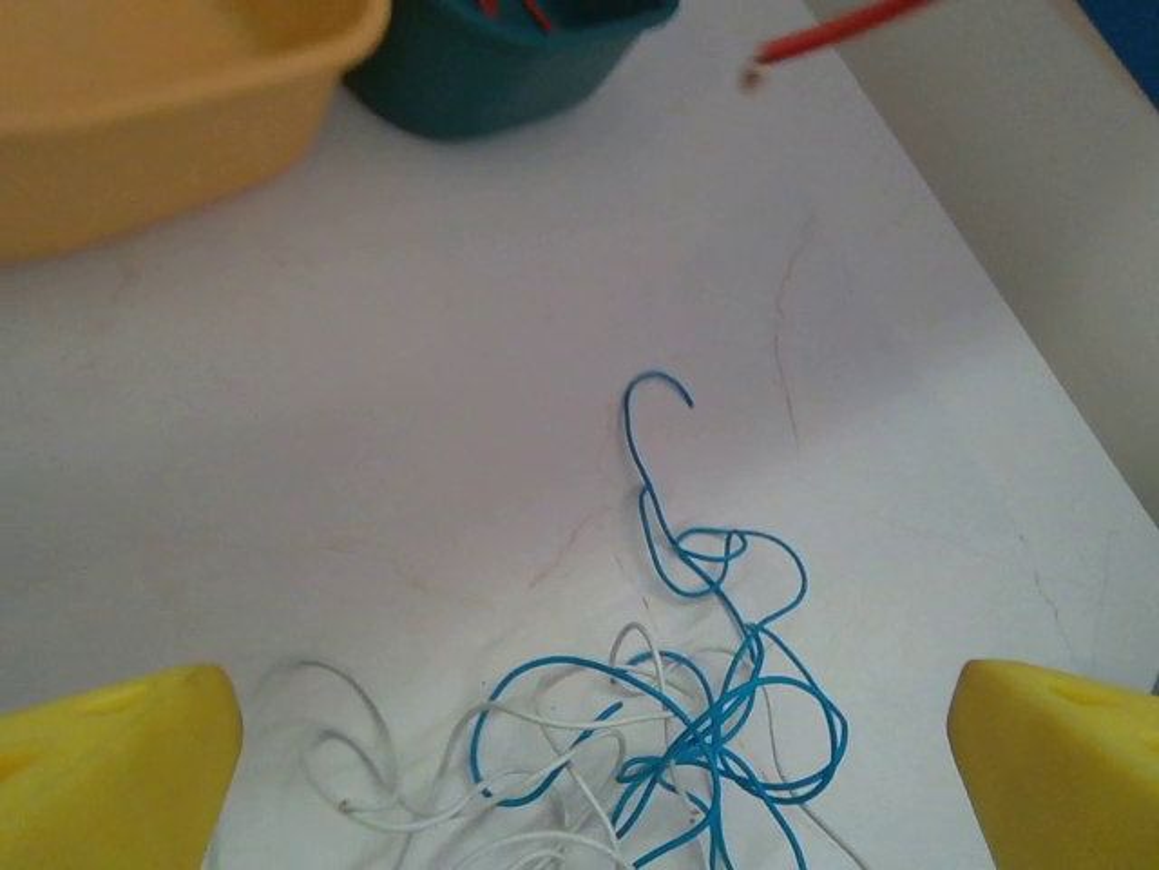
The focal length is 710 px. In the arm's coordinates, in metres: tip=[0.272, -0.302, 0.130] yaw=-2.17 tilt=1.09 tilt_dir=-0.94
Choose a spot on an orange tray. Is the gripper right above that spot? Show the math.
Orange tray: at (147, 109)
Where the gripper would land: (350, 777)
Offset right in the image ≈ -0.083 m
Offset up in the image ≈ 0.122 m
Image right, in the arm's axes = (cos(yaw), sin(yaw)) = (cos(-2.17), sin(-2.17)) = (-0.564, -0.826)
Image up, in the arm's axes = (-sin(yaw), cos(yaw)) = (0.826, -0.564)
Move = offset right × image right + offset up × image up = -0.083 × (-0.564, -0.826) + 0.122 × (0.826, -0.564) = (0.148, 0.000) m
New position = tip + move = (0.272, -0.302) + (0.148, 0.000) = (0.420, -0.302) m
Length of the move = √(0.148² + 0.000²) = 0.148 m
Lined up (within 0.02 m)? 0.148 ≥ 0.02, so no
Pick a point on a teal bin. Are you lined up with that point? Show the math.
Teal bin: at (453, 73)
Where the gripper would land: (350, 777)
Offset right in the image ≈ -0.013 m, after correcting for the viewing angle (in raw pixels, the point is right of the landing spot)
Offset up in the image ≈ 0.220 m
Image right, in the arm's axes = (cos(yaw), sin(yaw)) = (cos(-2.17), sin(-2.17)) = (-0.564, -0.826)
Image up, in the arm's axes = (-sin(yaw), cos(yaw)) = (0.826, -0.564)
Move = offset right × image right + offset up × image up = -0.013 × (-0.564, -0.826) + 0.220 × (0.826, -0.564) = (0.189, -0.113) m
New position = tip + move = (0.272, -0.302) + (0.189, -0.113) = (0.461, -0.415) m
Length of the move = √(0.189² + (-0.113)²) = 0.220 m
Lined up (within 0.02 m)? 0.220 ≥ 0.02, so no
